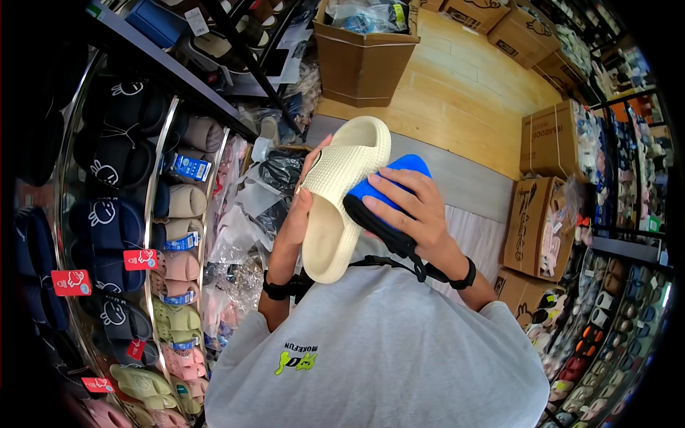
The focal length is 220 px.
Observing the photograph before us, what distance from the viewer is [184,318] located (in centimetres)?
53.7

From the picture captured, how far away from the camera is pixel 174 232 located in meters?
0.493

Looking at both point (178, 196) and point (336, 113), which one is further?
point (336, 113)

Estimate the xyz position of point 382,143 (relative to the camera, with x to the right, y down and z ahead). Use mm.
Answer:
(42, -91, 264)

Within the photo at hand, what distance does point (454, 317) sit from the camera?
1.003 feet

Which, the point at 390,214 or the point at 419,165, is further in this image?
the point at 419,165

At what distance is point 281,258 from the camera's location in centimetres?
34.9

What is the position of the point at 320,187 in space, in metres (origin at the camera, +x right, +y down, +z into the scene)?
(-0.034, -0.033, 0.250)

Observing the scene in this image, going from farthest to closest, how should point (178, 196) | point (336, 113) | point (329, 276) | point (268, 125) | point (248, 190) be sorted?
1. point (336, 113)
2. point (268, 125)
3. point (248, 190)
4. point (178, 196)
5. point (329, 276)

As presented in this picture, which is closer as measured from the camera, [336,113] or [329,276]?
[329,276]

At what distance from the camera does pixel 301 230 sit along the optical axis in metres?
0.299

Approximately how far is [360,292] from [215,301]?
69.6 centimetres

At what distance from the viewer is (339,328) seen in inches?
10.28

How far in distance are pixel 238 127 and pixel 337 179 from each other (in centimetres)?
54.6

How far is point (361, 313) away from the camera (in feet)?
0.936

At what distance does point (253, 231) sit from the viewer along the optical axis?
0.683m

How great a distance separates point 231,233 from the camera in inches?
28.63

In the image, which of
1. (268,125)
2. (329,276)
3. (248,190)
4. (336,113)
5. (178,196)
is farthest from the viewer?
(336,113)

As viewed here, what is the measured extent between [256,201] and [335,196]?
0.486m

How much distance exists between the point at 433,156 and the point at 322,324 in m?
1.579

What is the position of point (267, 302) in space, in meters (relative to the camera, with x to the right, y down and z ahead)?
(-0.158, 0.168, 0.380)

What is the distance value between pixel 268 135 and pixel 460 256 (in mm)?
1008

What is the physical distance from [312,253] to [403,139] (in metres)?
1.466
